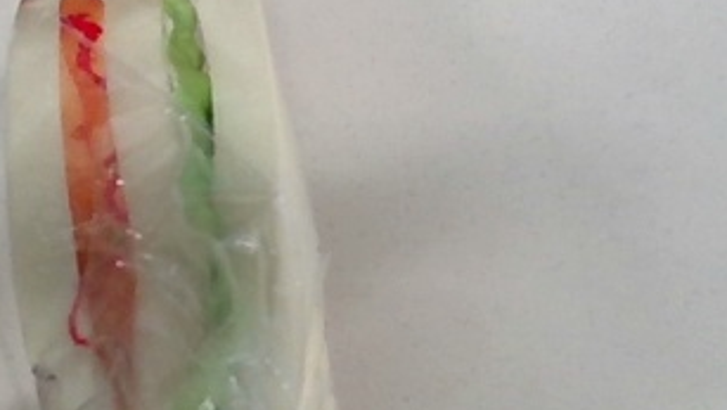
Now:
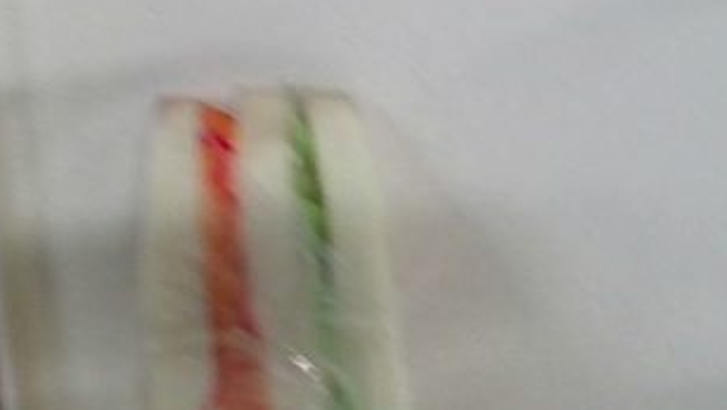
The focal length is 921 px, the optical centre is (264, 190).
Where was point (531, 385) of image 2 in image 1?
[423, 232]
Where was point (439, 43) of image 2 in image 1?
out of view
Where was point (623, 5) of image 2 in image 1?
out of view
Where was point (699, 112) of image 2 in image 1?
out of view
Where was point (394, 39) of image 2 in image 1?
out of view
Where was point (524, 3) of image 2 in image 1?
out of view
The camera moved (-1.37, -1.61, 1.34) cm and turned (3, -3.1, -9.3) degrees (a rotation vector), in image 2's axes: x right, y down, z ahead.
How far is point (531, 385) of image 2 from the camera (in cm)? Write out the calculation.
Same point in image 1: (423, 232)
Lens distortion: small
Corrected for the turn = (423, 232) rotated by (-3, 3.1, 9.3) degrees = (462, 311)
Shift in y = 311 - 385 = -74 px
Pixels from centre = 311 - 190 = 121 px
Depth = (focal length · move down - pixels from centre · move ahead) / shift = (921 · (-1.61) - 121 · 1.34) / (-74) = (-1482.81 - 162.14) / (-74) = -1644.95 / (-74) = 22.2 cm
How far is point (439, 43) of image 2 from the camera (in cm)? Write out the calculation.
Same point in image 1: out of view, so can't triangulate
Depth ≈ 21.4 cm
